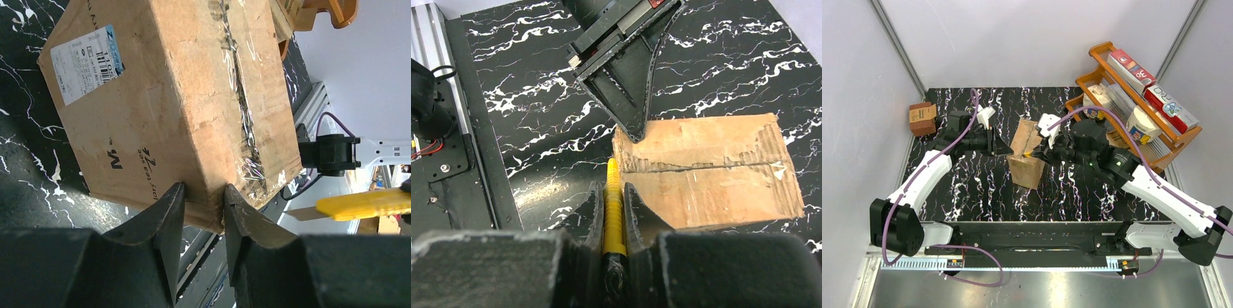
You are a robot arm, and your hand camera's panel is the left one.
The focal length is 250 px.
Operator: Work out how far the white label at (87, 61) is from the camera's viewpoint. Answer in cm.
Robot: Roughly 17 cm
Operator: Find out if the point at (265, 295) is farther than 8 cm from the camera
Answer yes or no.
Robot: No
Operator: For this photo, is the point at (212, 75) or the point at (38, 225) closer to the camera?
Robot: The point at (212, 75)
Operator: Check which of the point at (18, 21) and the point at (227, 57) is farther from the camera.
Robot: The point at (18, 21)
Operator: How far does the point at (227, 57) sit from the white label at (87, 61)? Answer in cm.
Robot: Roughly 10 cm
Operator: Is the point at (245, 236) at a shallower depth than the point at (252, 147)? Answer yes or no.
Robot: Yes
